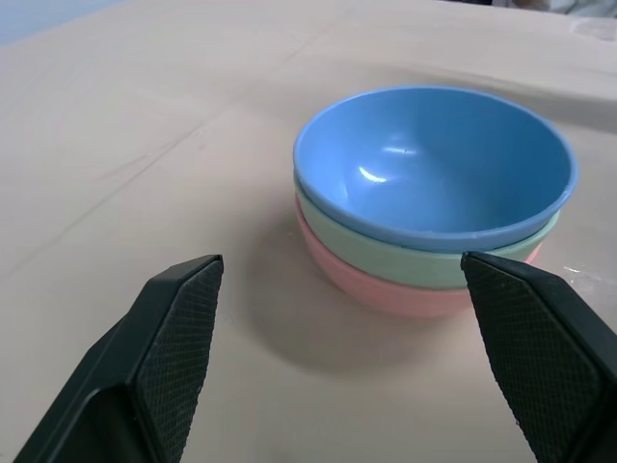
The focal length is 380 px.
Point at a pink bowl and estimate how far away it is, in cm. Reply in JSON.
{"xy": [387, 296], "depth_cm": 17.8}
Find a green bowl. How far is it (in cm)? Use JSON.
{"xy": [397, 264], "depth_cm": 16.0}
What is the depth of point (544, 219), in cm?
15.7
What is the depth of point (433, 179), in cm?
25.2
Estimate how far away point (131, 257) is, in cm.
25.5
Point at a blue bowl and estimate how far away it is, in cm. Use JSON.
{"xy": [438, 169], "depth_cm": 25.2}
